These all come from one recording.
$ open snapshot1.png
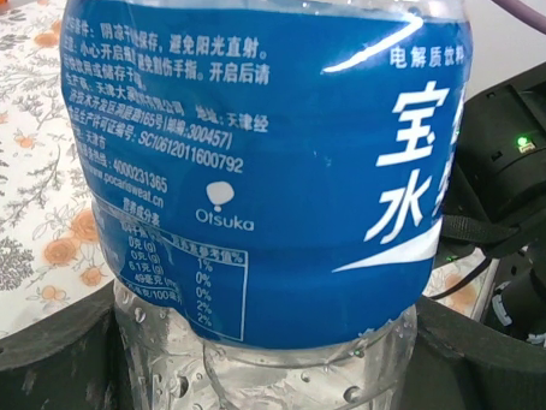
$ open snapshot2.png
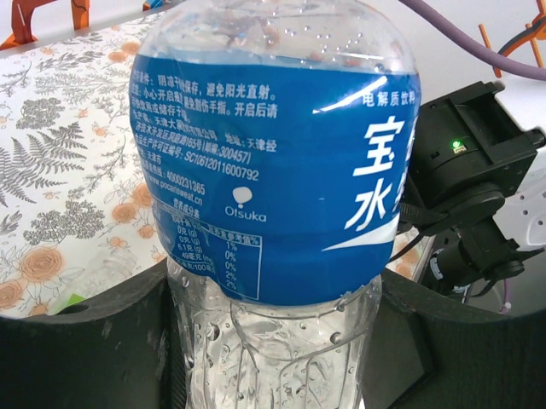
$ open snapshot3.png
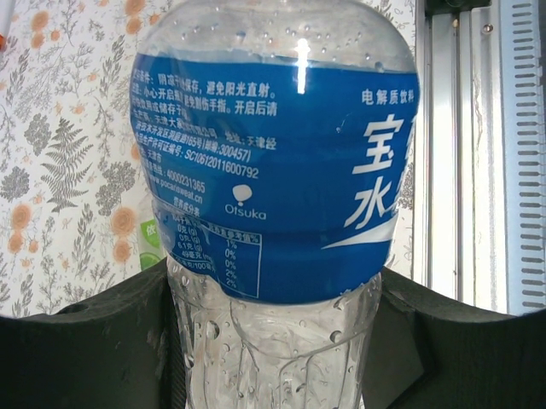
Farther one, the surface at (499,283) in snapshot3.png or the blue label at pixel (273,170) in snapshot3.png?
The surface at (499,283) in snapshot3.png

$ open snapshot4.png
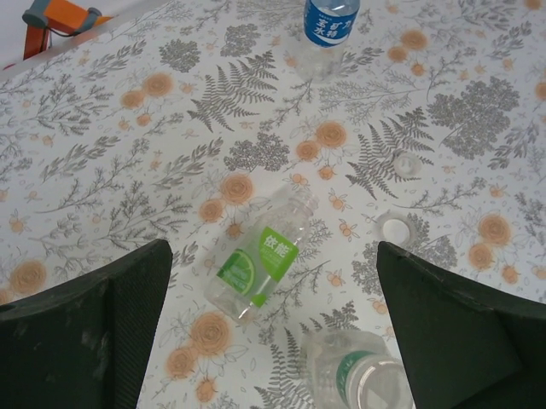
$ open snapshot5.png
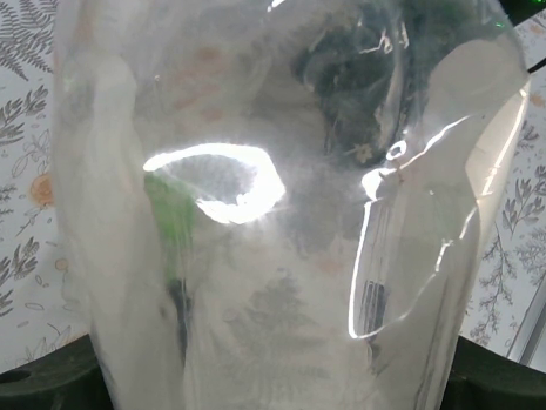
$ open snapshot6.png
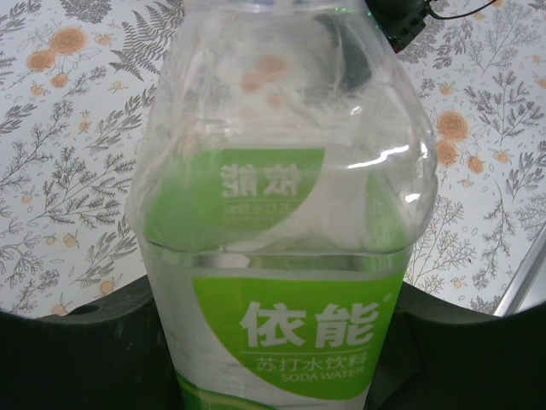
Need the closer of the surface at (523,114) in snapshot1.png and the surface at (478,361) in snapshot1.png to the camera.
The surface at (478,361) in snapshot1.png

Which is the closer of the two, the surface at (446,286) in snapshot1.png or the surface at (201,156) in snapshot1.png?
The surface at (201,156) in snapshot1.png

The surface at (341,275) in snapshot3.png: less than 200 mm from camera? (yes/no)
Yes

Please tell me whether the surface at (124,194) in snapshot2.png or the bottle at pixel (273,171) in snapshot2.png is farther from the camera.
The surface at (124,194) in snapshot2.png

